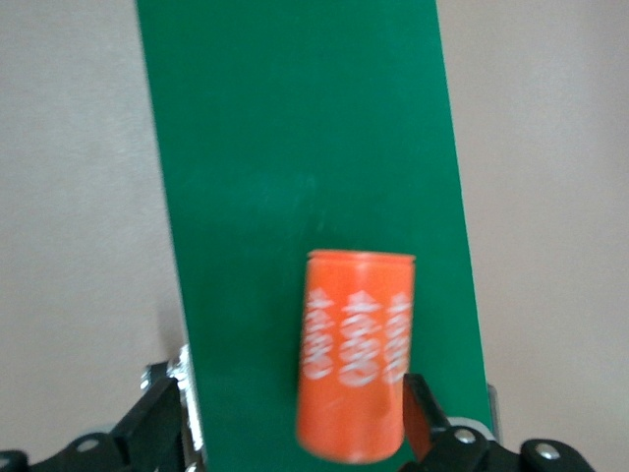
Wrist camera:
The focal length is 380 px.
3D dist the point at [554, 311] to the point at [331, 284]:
24.7 centimetres
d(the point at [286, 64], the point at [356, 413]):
15.8 centimetres
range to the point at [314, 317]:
15.5 centimetres
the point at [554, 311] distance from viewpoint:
30.6 centimetres
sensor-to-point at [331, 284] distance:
14.9 centimetres
